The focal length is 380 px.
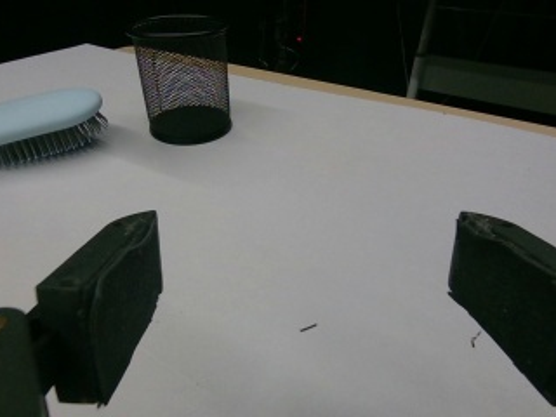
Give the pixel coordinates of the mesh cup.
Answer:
(181, 79)

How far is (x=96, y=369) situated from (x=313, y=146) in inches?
12.25

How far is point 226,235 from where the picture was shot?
0.835ft

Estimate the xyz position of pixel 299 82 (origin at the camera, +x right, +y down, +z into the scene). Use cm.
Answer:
(3.2, -18.8, 56.4)

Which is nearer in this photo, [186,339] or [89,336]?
[89,336]

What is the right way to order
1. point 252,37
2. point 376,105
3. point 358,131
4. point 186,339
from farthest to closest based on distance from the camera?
point 252,37
point 376,105
point 358,131
point 186,339

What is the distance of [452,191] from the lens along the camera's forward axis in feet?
0.979

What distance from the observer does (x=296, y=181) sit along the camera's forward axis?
12.12 inches

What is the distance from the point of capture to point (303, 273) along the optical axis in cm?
22.7

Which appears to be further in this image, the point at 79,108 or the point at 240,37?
the point at 240,37

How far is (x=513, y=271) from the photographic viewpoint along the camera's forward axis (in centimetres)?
7.6

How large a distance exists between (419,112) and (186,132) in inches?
10.16

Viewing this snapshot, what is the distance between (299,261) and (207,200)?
9.2 cm

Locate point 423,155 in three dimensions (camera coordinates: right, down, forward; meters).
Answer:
(0.132, -0.048, 0.346)

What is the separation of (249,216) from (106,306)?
206 millimetres

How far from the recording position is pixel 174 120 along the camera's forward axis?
34.3cm

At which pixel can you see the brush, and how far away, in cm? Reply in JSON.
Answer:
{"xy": [35, 122], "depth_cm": 31.4}

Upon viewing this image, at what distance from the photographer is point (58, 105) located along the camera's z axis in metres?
0.332

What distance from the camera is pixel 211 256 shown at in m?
0.238
